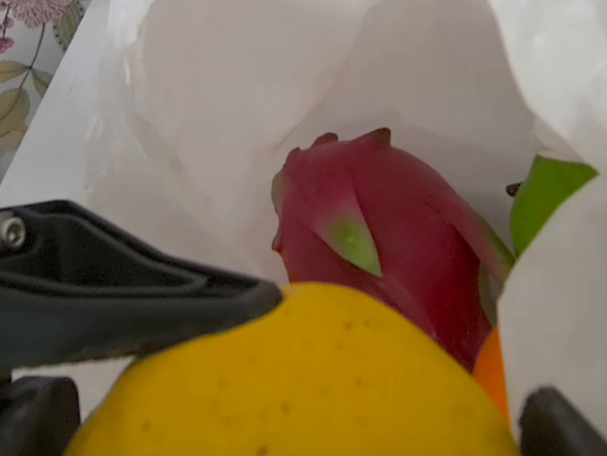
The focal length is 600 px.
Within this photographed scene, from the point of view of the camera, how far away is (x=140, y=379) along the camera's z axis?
0.096 metres

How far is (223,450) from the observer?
0.085 metres

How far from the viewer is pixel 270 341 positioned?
98 mm

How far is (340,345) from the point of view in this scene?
0.099m

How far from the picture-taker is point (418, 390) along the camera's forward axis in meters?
0.096

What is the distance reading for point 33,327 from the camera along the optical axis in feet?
0.331
